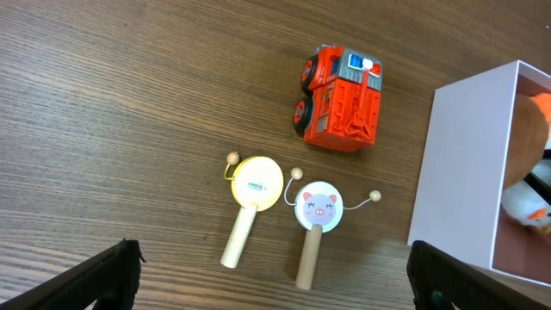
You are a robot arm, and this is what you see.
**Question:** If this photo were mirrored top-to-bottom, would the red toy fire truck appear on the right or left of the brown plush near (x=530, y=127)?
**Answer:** left

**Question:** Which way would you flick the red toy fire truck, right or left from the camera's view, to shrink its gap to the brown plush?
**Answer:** right

